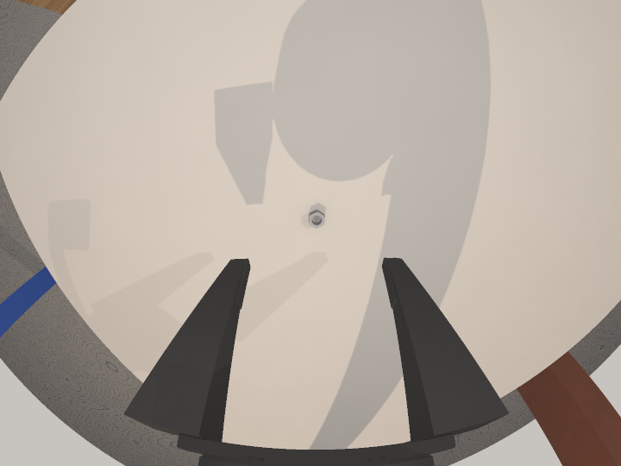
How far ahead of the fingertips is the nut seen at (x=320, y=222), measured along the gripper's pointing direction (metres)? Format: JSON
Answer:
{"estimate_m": 0.034}
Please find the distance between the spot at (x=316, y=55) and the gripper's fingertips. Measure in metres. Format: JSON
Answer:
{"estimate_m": 0.118}
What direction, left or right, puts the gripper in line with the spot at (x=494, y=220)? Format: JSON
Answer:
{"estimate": "right"}
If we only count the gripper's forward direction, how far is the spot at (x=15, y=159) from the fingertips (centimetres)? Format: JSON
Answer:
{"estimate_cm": 4.2}
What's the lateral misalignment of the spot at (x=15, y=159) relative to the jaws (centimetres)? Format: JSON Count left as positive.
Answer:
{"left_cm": 27.4}
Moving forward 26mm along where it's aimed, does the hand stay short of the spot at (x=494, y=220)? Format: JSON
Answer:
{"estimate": true}
